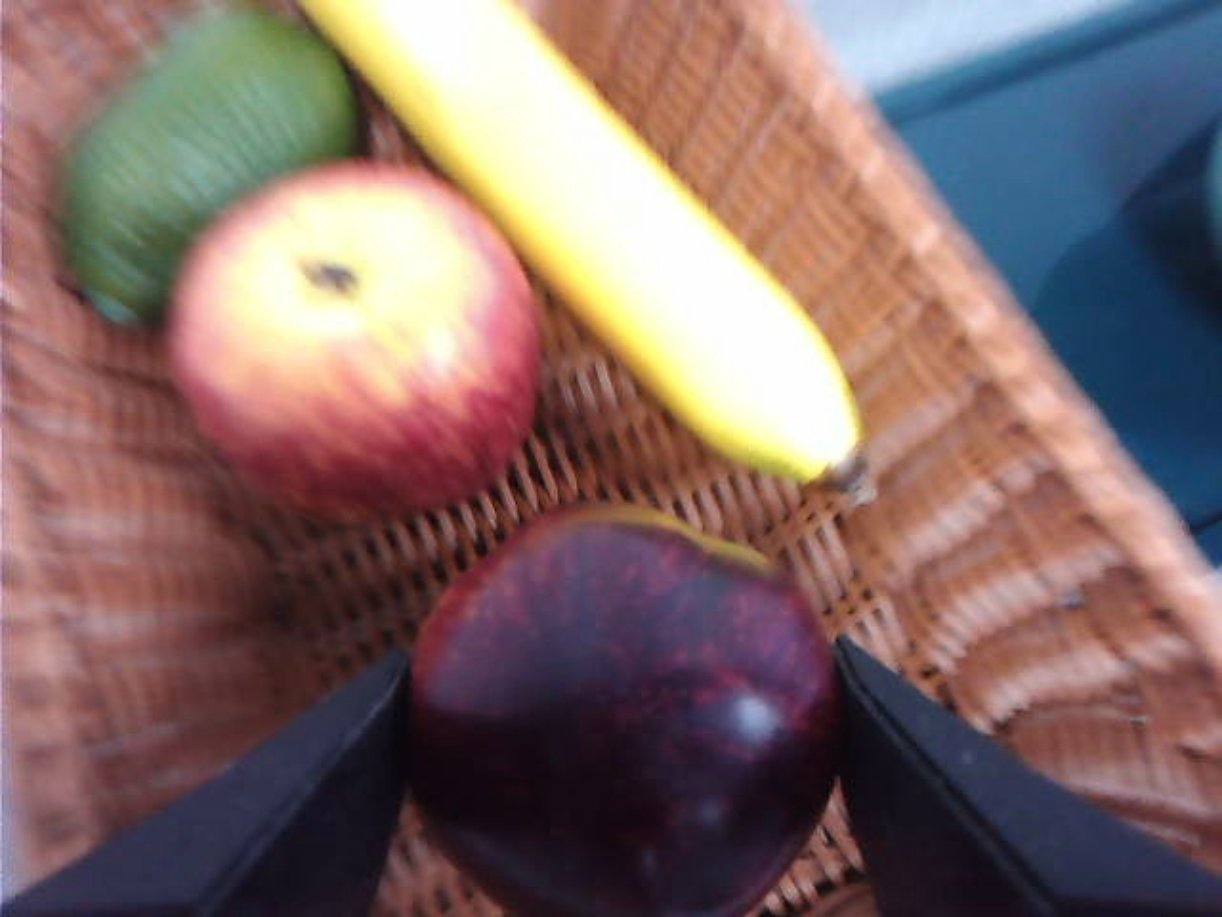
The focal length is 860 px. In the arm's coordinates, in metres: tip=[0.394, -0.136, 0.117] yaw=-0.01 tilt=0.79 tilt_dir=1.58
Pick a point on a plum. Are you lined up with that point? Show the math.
Plum: at (621, 717)
Going straight down, the gripper lands at: (632, 668)
Gap right in the image ≈ -0.001 m
Gap up in the image ≈ -0.011 m
Image right, in the arm's axes = (cos(yaw), sin(yaw)) = (cos(-0.01), sin(-0.01)) = (1.000, -0.010)
Image up, in the arm's axes = (-sin(yaw), cos(yaw)) = (0.010, 1.000)
Move = gap right × image right + gap up × image up = -0.001 × (1.000, -0.010) + (-0.011) × (0.010, 1.000) = (-0.001, -0.011) m
Target = tip + move = (0.394, -0.136) + (-0.001, -0.011) = (0.393, -0.147) m
Length of the move = √((-0.001)² + (-0.011)²) = 0.011 m
Lined up (within 0.02 m)? 0.011 < 0.02, so yes
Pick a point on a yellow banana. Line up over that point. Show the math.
Yellow banana: at (611, 251)
Going straight down, the gripper lands at: (632, 668)
Gap right in the image ≈ -0.004 m
Gap up in the image ≈ 0.099 m
Image right, in the arm's axes = (cos(yaw), sin(yaw)) = (cos(-0.01), sin(-0.01)) = (1.000, -0.010)
Image up, in the arm's axes = (-sin(yaw), cos(yaw)) = (0.010, 1.000)
Move = gap right × image right + gap up × image up = -0.004 × (1.000, -0.010) + 0.099 × (0.010, 1.000) = (-0.003, 0.099) m
Target = tip + move = (0.394, -0.136) + (-0.003, 0.099) = (0.391, -0.037) m
Length of the move = √((-0.003)² + 0.099²) = 0.099 m
Lined up before moving (within 0.02 m)? 0.099 ≥ 0.02, so no
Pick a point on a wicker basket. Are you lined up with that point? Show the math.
Wicker basket: at (955, 480)
Going straight down, the gripper lands at: (632, 668)
Gap right in the image ≈ 0.068 m
Gap up in the image ≈ 0.047 m
Image right, in the arm's axes = (cos(yaw), sin(yaw)) = (cos(-0.01), sin(-0.01)) = (1.000, -0.010)
Image up, in the arm's axes = (-sin(yaw), cos(yaw)) = (0.010, 1.000)
Move = gap right × image right + gap up × image up = 0.068 × (1.000, -0.010) + 0.047 × (0.010, 1.000) = (0.068, 0.046) m
Target = tip + move = (0.394, -0.136) + (0.068, 0.046) = (0.462, -0.090) m
Length of the move = √(0.068² + 0.046²) = 0.082 m
Lined up (within 0.02 m)? 0.082 ≥ 0.02, so no
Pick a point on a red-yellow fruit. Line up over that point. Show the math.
Red-yellow fruit: at (354, 335)
Going straight down, the gripper lands at: (632, 668)
Gap right in the image ≈ -0.049 m
Gap up in the image ≈ 0.061 m
Image right, in the arm's axes = (cos(yaw), sin(yaw)) = (cos(-0.01), sin(-0.01)) = (1.000, -0.010)
Image up, in the arm's axes = (-sin(yaw), cos(yaw)) = (0.010, 1.000)
Move = gap right × image right + gap up × image up = -0.049 × (1.000, -0.010) + 0.061 × (0.010, 1.000) = (-0.048, 0.061) m
Target = tip + move = (0.394, -0.136) + (-0.048, 0.061) = (0.346, -0.075) m
Length of the move = √((-0.048)² + 0.061²) = 0.078 m
Lined up before moving (within 0.02 m)? 0.078 ≥ 0.02, so no
